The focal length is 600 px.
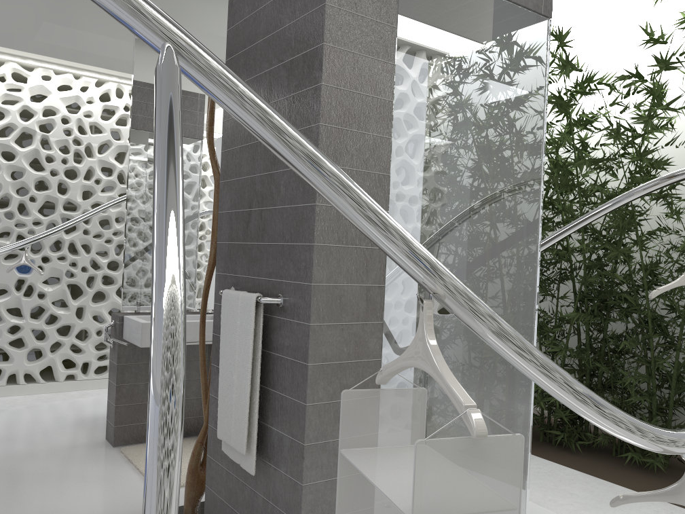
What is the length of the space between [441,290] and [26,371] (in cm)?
567

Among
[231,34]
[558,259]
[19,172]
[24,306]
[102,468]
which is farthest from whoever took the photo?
[19,172]

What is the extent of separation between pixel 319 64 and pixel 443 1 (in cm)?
64

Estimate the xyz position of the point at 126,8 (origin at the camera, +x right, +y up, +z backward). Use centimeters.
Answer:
(-33, 38, -93)

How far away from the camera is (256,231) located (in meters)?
2.34

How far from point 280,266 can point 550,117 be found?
15.8 feet

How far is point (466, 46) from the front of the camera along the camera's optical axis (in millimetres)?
2385

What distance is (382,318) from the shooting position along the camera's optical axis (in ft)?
7.13

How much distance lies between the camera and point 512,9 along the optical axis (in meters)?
2.54

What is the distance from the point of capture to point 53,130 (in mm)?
5801

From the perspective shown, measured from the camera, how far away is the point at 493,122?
2.49m

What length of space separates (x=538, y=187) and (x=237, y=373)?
1.52 meters

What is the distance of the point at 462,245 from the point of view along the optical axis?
2399 mm

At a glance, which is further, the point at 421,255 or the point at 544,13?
the point at 544,13

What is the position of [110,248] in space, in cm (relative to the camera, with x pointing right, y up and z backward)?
(-235, 9, -611)

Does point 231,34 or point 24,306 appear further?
point 24,306

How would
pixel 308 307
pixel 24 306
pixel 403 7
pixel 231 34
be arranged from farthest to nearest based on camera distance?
pixel 24 306 > pixel 231 34 > pixel 403 7 > pixel 308 307

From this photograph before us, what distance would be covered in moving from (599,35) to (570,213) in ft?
6.32

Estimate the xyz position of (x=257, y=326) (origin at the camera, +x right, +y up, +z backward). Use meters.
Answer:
(-0.31, -0.25, -2.18)

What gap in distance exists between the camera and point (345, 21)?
2046 mm

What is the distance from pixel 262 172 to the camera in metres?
2.32

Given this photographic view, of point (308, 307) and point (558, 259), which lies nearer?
point (308, 307)

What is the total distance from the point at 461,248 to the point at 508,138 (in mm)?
540
